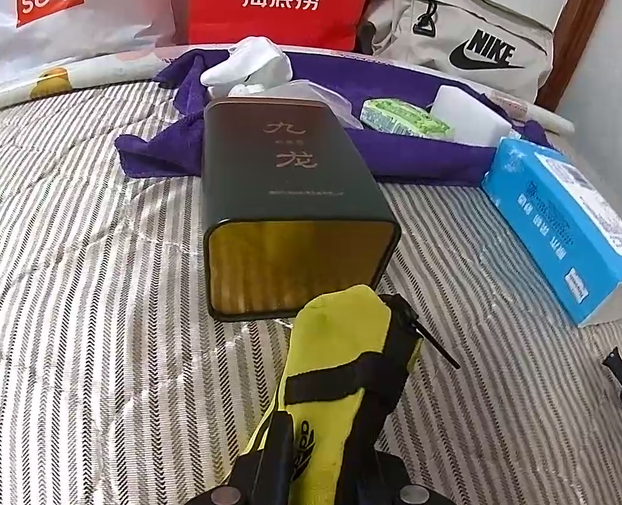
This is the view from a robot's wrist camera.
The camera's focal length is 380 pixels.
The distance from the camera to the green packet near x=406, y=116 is 12.3 inches.
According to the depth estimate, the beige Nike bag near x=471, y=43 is 18.3 inches from the camera.
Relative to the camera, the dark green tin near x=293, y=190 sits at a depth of 5.9 inches.
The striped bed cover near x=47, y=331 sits 6.0 inches from the camera.
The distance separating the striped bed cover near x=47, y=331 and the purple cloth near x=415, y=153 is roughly 10.5 inches.
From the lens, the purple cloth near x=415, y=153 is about 10.7 inches away.
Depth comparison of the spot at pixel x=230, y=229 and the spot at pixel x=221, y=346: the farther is the spot at pixel x=221, y=346.
